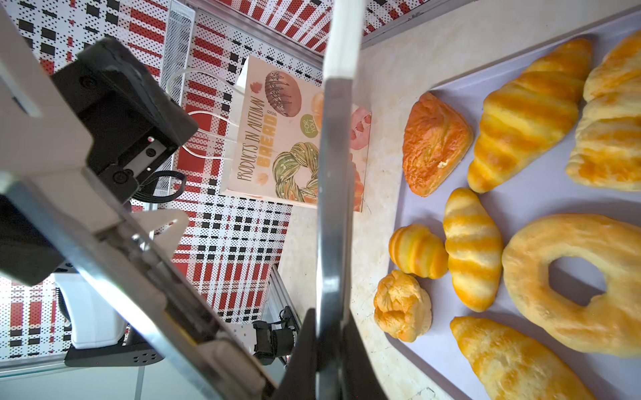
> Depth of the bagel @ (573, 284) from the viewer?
20.1 cm
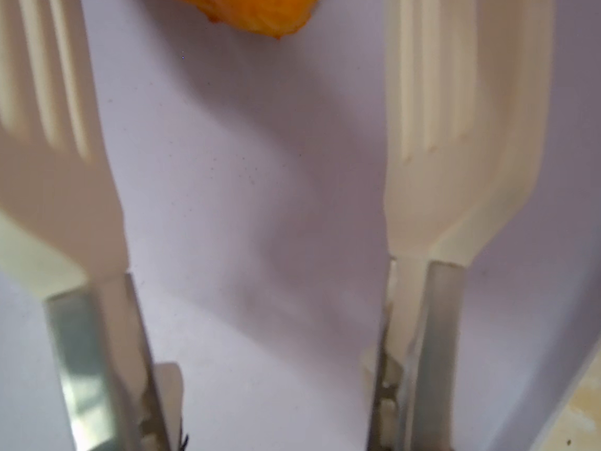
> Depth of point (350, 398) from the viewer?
13.4 cm
